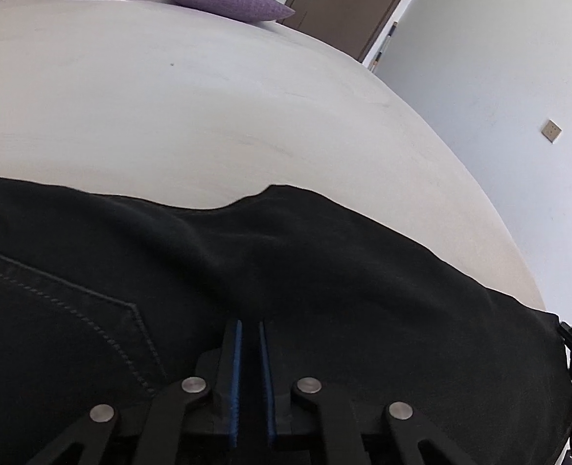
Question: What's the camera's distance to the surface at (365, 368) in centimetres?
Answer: 13.3 centimeters

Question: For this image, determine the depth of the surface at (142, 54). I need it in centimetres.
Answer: 30.5 centimeters

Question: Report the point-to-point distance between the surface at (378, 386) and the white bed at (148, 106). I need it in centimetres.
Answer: 26.6 centimeters

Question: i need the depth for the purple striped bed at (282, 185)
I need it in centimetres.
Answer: This photo doesn't show any purple striped bed.

